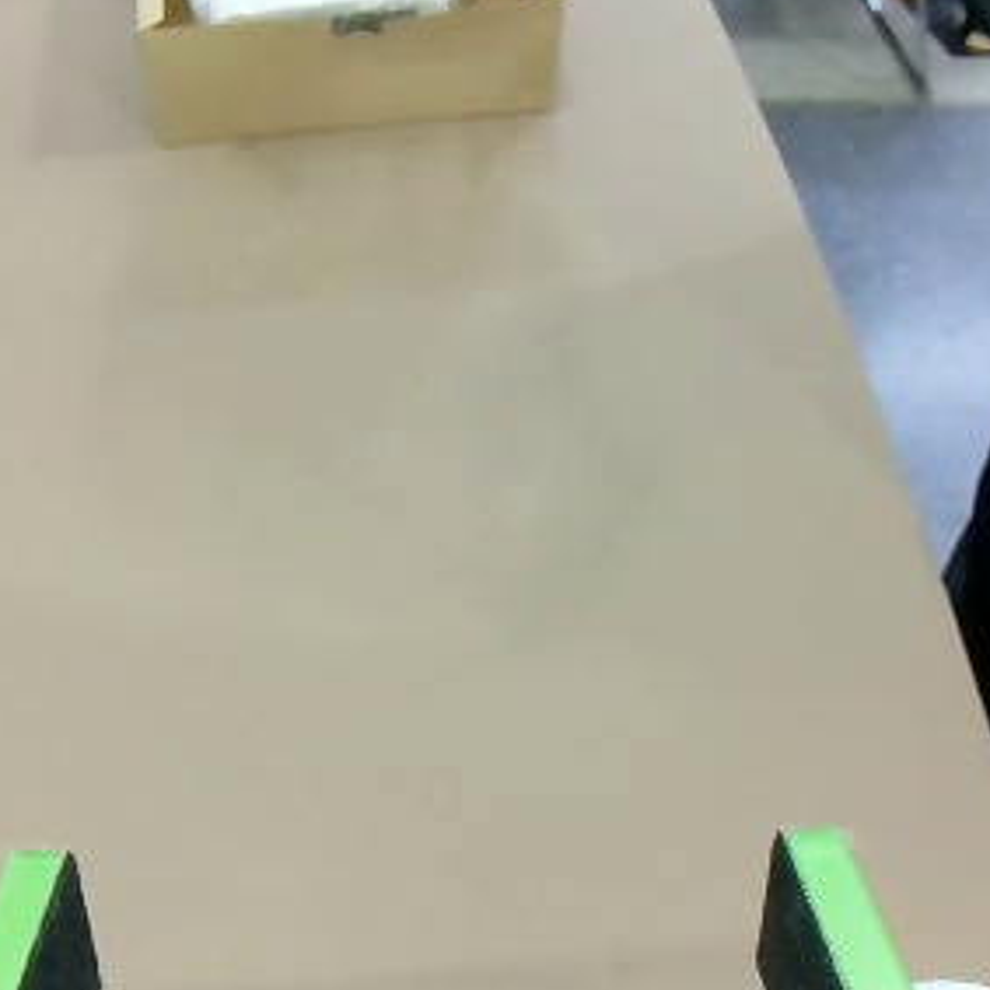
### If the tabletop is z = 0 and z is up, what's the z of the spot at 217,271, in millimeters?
around 0 mm

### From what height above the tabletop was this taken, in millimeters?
around 492 mm

